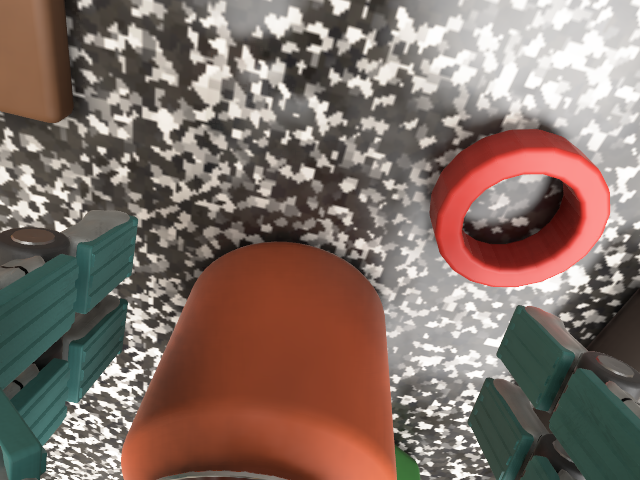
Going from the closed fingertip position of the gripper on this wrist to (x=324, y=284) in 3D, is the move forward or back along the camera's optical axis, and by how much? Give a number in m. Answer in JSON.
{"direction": "forward", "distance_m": 0.020}

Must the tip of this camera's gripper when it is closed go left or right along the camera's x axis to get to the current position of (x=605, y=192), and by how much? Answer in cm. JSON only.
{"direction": "right", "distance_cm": 9.4}

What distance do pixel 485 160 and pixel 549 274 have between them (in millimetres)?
55

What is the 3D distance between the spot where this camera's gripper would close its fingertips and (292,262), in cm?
3.3

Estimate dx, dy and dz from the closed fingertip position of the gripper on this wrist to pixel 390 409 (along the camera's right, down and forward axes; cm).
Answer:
(2.6, 3.0, 0.9)

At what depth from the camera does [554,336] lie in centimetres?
12.5

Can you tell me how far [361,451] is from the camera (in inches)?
4.96

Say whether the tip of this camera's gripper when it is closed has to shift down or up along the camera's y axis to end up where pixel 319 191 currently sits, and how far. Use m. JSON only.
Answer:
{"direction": "up", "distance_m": 0.047}

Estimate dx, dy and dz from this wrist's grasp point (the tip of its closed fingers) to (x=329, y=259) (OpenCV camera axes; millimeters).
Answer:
(5, -21, 33)

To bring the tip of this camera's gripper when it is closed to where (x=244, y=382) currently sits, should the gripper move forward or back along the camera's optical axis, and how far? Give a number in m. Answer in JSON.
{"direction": "back", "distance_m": 0.020}

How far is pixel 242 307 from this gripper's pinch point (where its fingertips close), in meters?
0.026

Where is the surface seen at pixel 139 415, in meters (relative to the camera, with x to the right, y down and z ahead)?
(-0.055, 0.053, 0.136)

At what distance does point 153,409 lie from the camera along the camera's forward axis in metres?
0.130

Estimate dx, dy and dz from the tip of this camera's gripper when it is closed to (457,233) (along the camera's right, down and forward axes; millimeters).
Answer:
(50, -31, 12)

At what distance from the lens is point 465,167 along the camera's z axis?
5.86 inches

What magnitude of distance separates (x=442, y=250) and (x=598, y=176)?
0.178ft

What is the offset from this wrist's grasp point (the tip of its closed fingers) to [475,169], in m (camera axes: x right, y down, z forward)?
(0.051, -0.051, -0.001)

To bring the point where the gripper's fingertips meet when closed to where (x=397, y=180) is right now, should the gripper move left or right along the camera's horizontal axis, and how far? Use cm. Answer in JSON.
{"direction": "right", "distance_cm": 3.0}

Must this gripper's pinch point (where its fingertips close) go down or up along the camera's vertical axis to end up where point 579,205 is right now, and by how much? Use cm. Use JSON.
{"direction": "up", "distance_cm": 4.0}
